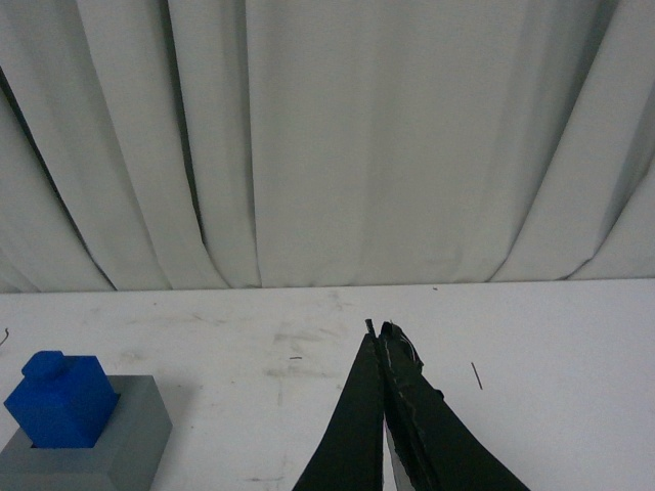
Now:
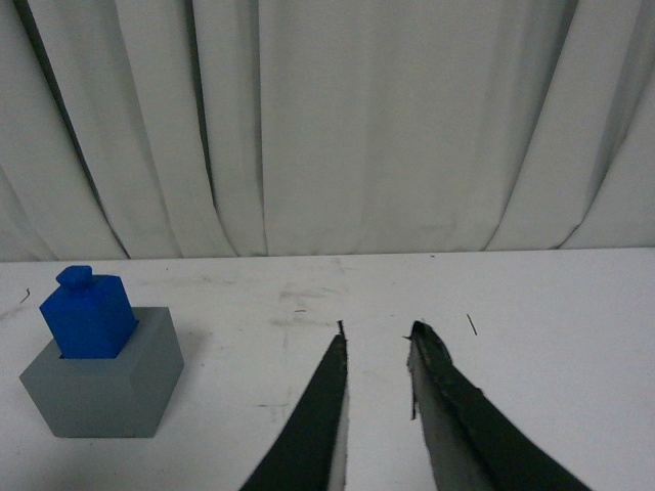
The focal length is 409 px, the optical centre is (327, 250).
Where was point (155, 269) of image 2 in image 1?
[142, 304]
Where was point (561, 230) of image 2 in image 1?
[571, 263]
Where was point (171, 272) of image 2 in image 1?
[159, 308]
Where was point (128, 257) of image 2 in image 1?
[114, 288]
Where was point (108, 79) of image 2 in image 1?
[83, 113]
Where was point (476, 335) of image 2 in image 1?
[481, 389]
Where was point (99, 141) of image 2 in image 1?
[76, 178]
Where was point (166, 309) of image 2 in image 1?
[150, 376]
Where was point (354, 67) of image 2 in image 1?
[354, 101]
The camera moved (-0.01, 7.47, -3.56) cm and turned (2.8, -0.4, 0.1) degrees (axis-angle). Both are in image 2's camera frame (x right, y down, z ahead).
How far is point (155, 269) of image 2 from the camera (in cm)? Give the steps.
Match in image 1: (142, 304)
Lens distortion: small
Corrected for the turn = (142, 304) rotated by (-2.8, 0.4, -0.1) degrees = (144, 325)
Disparity in y = 325 − 269 = 56 px
Pixels from centre = 325 − 250 = 75 px
Depth = (focal length × move down − pixels from centre × move ahead) ÷ disparity = (409 × 7.47 − 75 × (-3.56)) ÷ 56 = (3055.23 − (-267)) ÷ 56 = 3322.23 ÷ 56 = 59.3 cm
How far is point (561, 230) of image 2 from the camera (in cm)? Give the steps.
Match in image 1: (571, 263)
Lens distortion: small
Corrected for the turn = (571, 263) rotated by (-2.8, 0.4, -0.1) degrees = (576, 283)
Disparity in y = 283 − 230 = 53 px
Pixels from centre = 283 − 250 = 33 px
Depth = (focal length × move down − pixels from centre × move ahead) ÷ disparity = (409 × 7.47 − 33 × (-3.56)) ÷ 53 = (3055.23 − (-117.48)) ÷ 53 = 3172.71 ÷ 53 = 59.9 cm
